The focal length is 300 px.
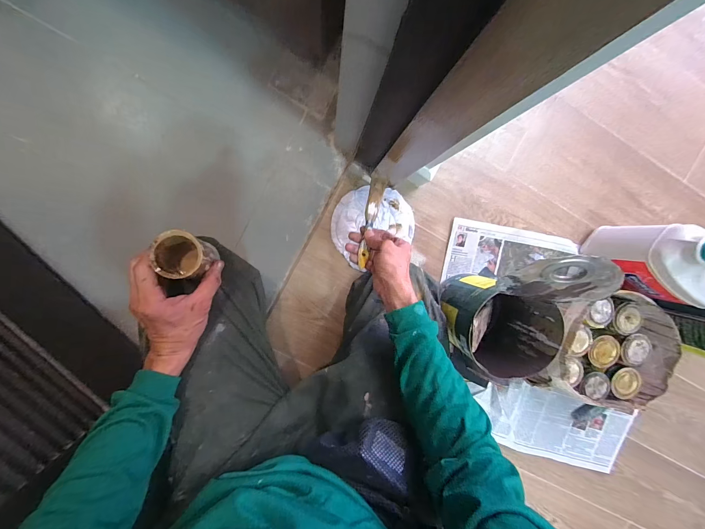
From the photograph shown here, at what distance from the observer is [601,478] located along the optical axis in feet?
2.746

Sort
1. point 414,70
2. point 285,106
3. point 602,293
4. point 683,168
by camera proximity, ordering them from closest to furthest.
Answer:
1. point 414,70
2. point 602,293
3. point 285,106
4. point 683,168

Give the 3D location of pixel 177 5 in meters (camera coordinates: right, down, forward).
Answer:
(-0.359, -0.532, 0.623)

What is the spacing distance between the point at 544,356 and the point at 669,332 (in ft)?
1.271

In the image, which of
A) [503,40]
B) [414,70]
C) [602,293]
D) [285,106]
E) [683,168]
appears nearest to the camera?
[503,40]

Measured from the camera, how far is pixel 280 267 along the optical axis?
2.279 feet

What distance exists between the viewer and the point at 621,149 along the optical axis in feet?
2.262

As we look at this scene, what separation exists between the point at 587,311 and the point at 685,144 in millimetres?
480

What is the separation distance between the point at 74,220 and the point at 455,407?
2.675 feet

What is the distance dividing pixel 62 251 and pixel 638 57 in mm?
1344

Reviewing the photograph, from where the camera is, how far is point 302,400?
472 millimetres

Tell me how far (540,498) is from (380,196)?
0.930m

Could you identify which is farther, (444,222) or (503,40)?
(444,222)

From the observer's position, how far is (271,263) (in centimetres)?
69.4

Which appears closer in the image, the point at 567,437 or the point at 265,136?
the point at 265,136

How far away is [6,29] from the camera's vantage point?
58.2 centimetres

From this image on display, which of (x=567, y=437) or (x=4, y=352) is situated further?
(x=567, y=437)

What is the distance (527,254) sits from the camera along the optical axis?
722mm

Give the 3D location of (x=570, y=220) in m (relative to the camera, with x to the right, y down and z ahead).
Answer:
(0.516, -0.103, 0.717)

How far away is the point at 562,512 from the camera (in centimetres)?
83.4

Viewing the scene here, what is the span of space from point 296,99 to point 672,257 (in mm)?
795

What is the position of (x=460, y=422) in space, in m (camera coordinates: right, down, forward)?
(0.129, 0.189, 0.363)

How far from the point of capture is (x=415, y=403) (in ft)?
1.313
